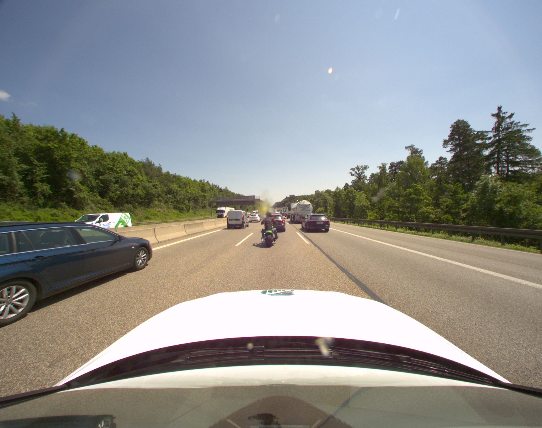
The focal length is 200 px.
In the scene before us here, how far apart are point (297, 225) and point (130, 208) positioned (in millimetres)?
43639

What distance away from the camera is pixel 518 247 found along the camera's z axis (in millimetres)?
8237

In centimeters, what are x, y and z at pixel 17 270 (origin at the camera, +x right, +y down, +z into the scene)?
(-382, 85, 301)

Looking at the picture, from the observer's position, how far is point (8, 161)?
89.0 feet

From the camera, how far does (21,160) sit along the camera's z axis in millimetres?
30174

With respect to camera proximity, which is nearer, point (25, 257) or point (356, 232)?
point (25, 257)

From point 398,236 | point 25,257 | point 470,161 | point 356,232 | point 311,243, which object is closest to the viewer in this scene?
point 25,257

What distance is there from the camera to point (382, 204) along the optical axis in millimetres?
39444

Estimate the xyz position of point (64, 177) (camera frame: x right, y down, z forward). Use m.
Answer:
(-34.38, -5.71, 33.23)

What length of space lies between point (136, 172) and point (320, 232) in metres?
55.0

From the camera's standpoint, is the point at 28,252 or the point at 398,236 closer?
the point at 28,252

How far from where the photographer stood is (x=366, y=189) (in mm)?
63565

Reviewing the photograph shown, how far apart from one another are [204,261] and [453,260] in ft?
25.2

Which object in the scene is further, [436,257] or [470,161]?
[470,161]

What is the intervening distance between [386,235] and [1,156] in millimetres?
46535

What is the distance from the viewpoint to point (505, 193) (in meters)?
29.0

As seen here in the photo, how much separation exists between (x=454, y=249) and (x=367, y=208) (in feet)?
126

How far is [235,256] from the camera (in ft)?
24.1

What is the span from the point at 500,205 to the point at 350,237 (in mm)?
32105

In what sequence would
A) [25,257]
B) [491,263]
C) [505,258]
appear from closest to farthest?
[25,257], [491,263], [505,258]

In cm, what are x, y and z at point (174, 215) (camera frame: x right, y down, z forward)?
(-3167, 84, 6400)

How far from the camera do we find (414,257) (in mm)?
6669

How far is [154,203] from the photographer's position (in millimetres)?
57756
